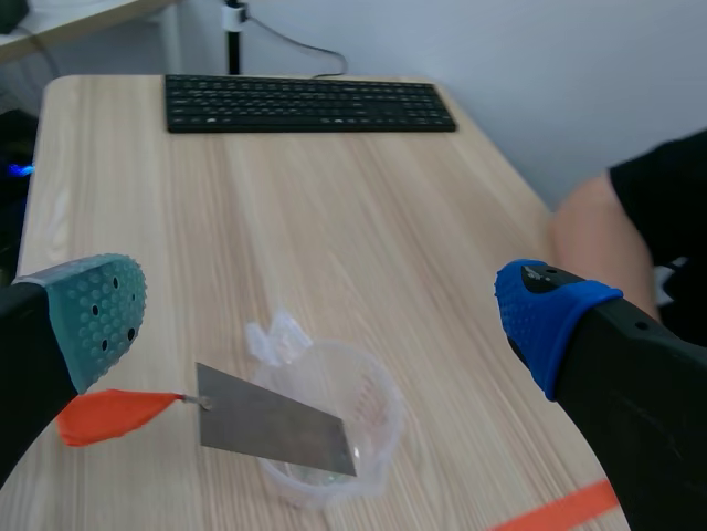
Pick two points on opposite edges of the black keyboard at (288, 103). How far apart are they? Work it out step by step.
True size ≈ 40.3 cm
Edges: (166, 103), (443, 103)
Size in pixels = 443 − 166 = 277 px
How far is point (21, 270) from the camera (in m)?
0.370
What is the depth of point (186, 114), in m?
0.541
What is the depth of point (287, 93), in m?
0.611
